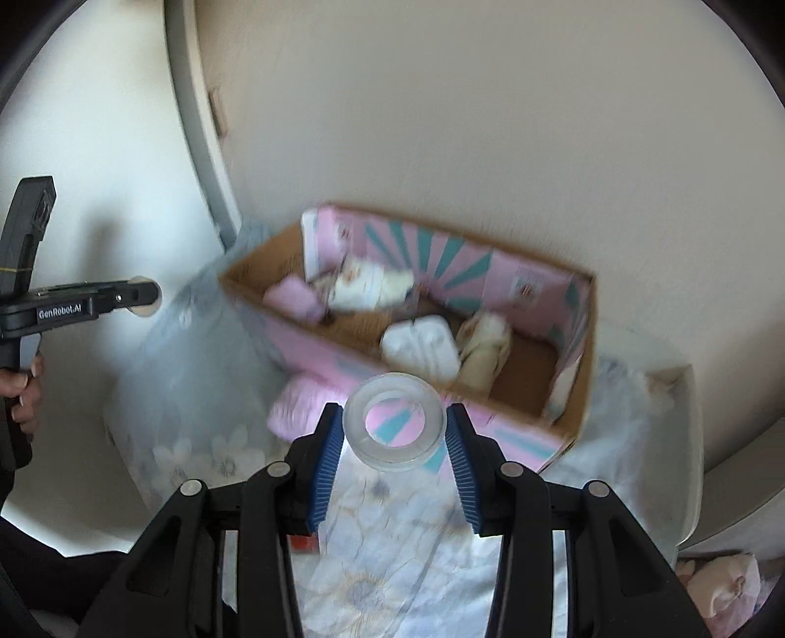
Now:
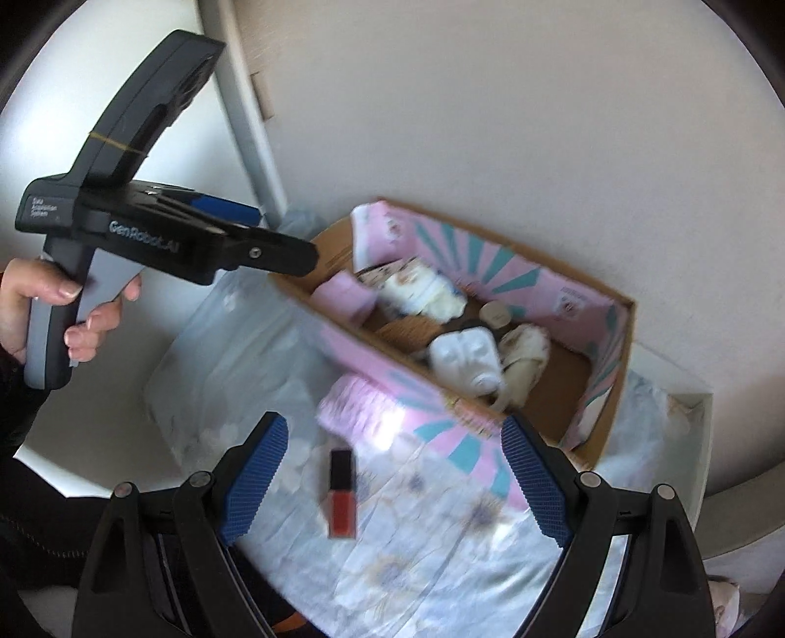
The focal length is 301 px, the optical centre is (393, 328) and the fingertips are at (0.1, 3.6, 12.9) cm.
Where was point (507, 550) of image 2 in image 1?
[490, 554]
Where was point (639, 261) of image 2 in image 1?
[595, 231]
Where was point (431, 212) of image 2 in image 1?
[380, 211]
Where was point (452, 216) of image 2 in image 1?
[401, 214]
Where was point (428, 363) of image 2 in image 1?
[381, 358]
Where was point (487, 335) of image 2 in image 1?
[442, 326]
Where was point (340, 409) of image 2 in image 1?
[290, 411]
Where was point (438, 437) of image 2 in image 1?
[399, 435]
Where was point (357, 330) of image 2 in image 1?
[307, 329]
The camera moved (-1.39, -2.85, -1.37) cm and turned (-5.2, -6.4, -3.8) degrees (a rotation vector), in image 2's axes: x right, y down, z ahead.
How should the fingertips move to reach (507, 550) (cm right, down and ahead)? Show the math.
Same point in image 1: (490, 554)
Lens distortion: too large to triangulate
Estimated depth: about 17.7 cm
Right of the camera: about 9.0 cm
Down from the camera: about 17.5 cm
From the fingertips = (right, down, depth) - fingertips = (9.0, 17.5, 17.7) - (0.1, 3.6, 12.9) = (8.9, 13.9, 4.8) cm
Would closing now pinch that exact spot? no
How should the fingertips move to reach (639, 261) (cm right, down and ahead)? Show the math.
Same point in image 1: (595, 231)
Lens distortion: large, but it has little effect on this depth
Corrected for the turn = (595, 231) rotated by (5.2, 6.4, 3.8) degrees = (664, 206)
Shift in y = 206 - 261 = -55 px
Pixels from centre = 206 - 328 = -122 px
Depth = (focal length * move down - pixels from centre * move ahead) / shift = (301 * (-2.85) - (-122) * (-1.37)) / (-55) = (-857.85 - 167.14) / (-55) = -1024.99 / (-55) = 18.6 cm
Right of the camera: about 20.7 cm
Down from the camera: about -5.6 cm
From the fingertips = (right, down, depth) - fingertips = (20.7, -5.6, 18.6) - (0.1, 3.6, 12.9) = (20.6, -9.2, 5.7) cm
Would closing now pinch that exact spot? no
